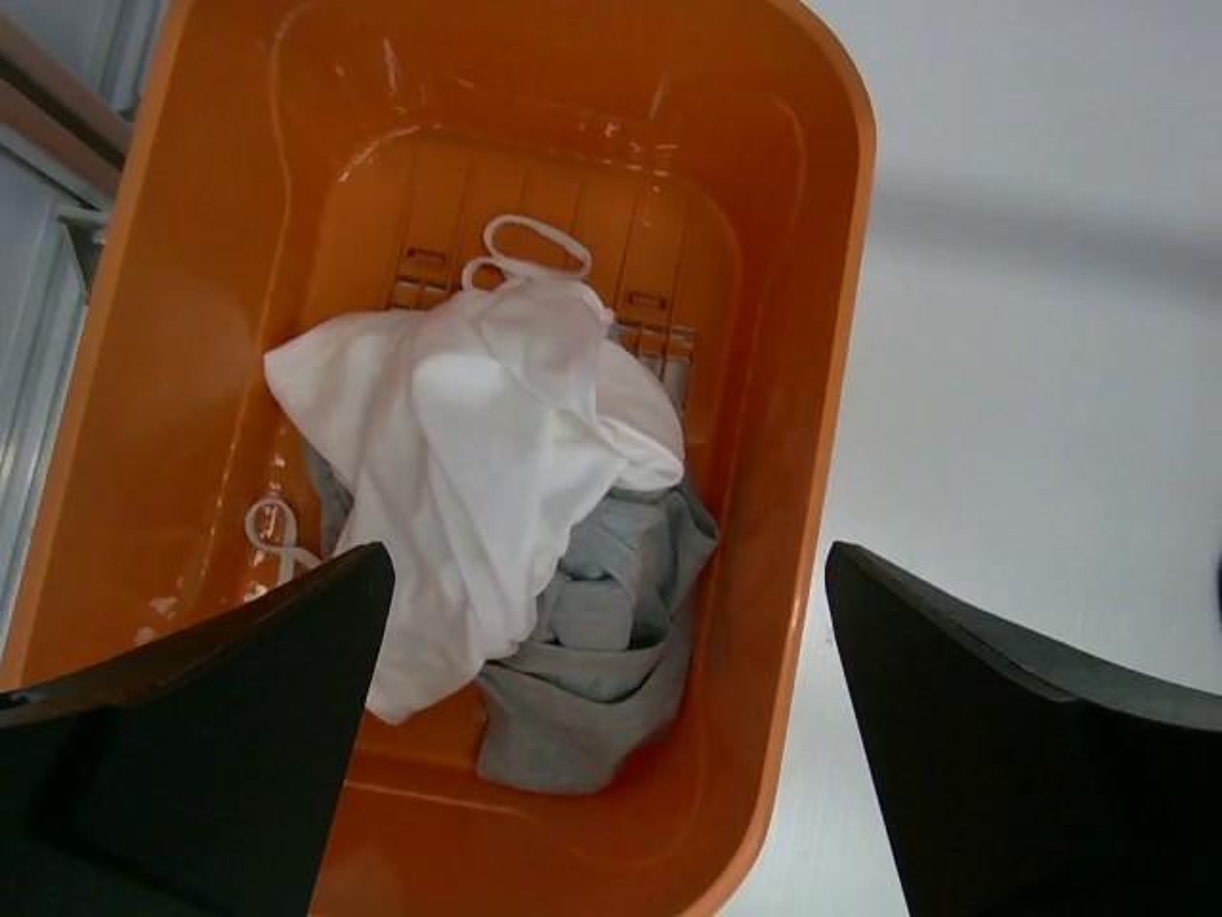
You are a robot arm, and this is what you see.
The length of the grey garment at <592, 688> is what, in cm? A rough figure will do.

17 cm.

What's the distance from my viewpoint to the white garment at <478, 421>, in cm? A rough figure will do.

33 cm.

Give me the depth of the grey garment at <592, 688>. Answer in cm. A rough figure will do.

37 cm.

